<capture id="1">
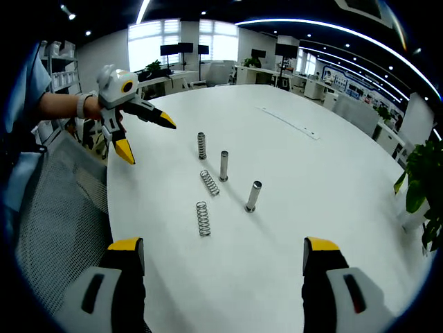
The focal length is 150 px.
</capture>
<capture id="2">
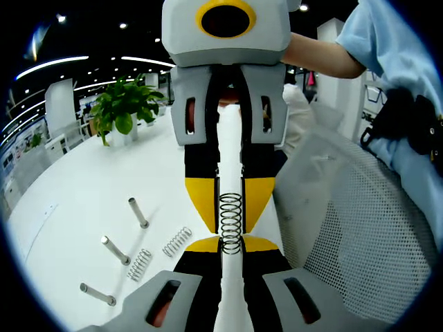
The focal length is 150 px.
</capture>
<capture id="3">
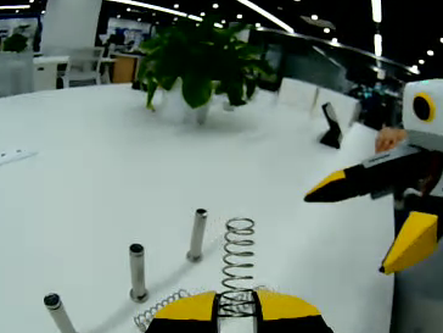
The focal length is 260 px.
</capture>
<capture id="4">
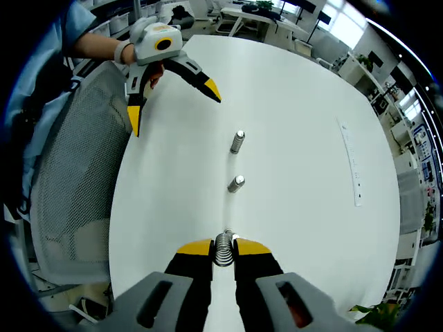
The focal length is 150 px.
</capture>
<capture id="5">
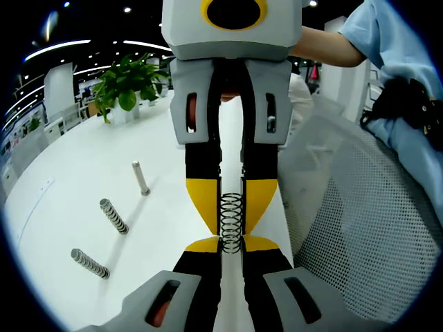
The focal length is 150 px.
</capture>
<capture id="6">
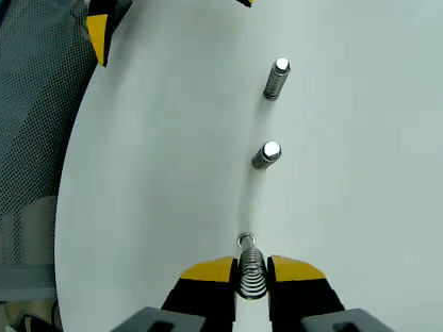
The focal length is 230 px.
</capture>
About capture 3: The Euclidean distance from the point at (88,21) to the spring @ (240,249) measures 556.2 centimetres.
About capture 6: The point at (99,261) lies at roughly 21.1 centimetres from the camera.
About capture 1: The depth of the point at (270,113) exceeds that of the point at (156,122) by 24.3 centimetres.
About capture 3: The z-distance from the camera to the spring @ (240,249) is 28.8 centimetres.
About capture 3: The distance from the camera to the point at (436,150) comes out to 17.8 centimetres.
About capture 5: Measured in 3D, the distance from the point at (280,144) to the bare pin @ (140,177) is 20.0 centimetres.
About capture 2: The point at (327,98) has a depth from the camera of 163.4 centimetres.
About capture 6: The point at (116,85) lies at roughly 23.6 centimetres from the camera.
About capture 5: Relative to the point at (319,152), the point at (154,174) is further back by 3.7 centimetres.
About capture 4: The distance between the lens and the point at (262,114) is 31.9 centimetres.
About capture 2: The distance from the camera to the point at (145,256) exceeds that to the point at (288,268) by 10.2 centimetres.
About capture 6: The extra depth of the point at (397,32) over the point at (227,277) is 15.0 centimetres.
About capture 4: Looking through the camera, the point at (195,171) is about 25.8 centimetres away.
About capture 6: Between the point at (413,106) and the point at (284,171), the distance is 22.0 centimetres.
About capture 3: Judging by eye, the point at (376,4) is 333.6 centimetres from the camera.
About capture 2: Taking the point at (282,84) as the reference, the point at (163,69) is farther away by 447.2 centimetres.
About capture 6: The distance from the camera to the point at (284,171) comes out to 21.7 centimetres.
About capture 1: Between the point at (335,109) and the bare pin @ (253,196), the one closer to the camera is the bare pin @ (253,196).
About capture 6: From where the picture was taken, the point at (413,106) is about 22.0 centimetres away.
